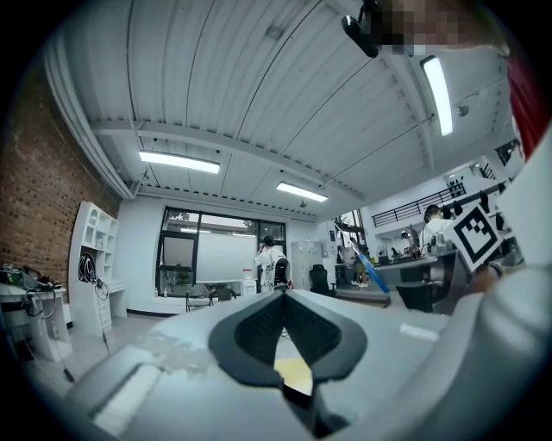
Judging from the image, how far is the surface at x=240, y=232 from the surface at x=302, y=226?
=> Around 2.02 m
What distance separates the surface at x=302, y=226 from the camera?
=> Around 4.26 m
How far away does the surface at x=358, y=121 sit from the point where this was shot?
=> Around 1.23 m
Please compare the surface at x=165, y=163 and the surface at x=240, y=232 and say which is nearer to the camera.
=> The surface at x=165, y=163
Report the depth value at the surface at x=360, y=195.
=> Around 3.04 m
